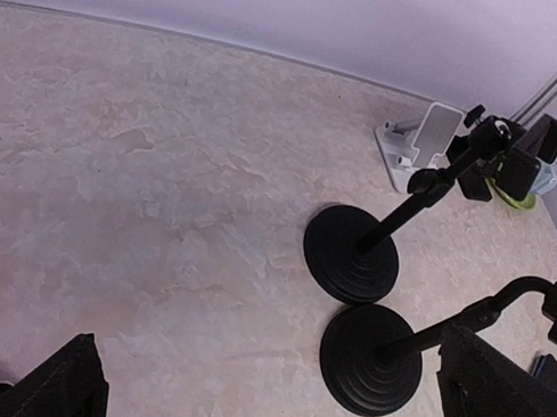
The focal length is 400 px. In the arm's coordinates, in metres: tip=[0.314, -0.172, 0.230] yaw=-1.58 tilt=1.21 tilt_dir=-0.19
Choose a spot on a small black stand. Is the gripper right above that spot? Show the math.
Small black stand: at (370, 357)
Where the gripper would land: (147, 411)
Error right in the picture ≈ 0.190 m
Error up in the picture ≈ 0.054 m
Picture right, in the arm's axes = (cos(yaw), sin(yaw)) = (cos(-1.58), sin(-1.58)) = (-0.009, -1.000)
Picture up, in the arm's axes = (-sin(yaw), cos(yaw)) = (1.000, -0.009)
Move = error right × picture right + error up × picture up = 0.190 × (-0.009, -1.000) + 0.054 × (1.000, -0.009) = (0.052, -0.190) m
Goal = tip + move = (0.314, -0.172) + (0.052, -0.190) = (0.366, -0.362) m
Distance to move = √(0.052² + (-0.190)²) = 0.197 m
Lined up (within 0.02 m)? 0.197 ≥ 0.02, so no
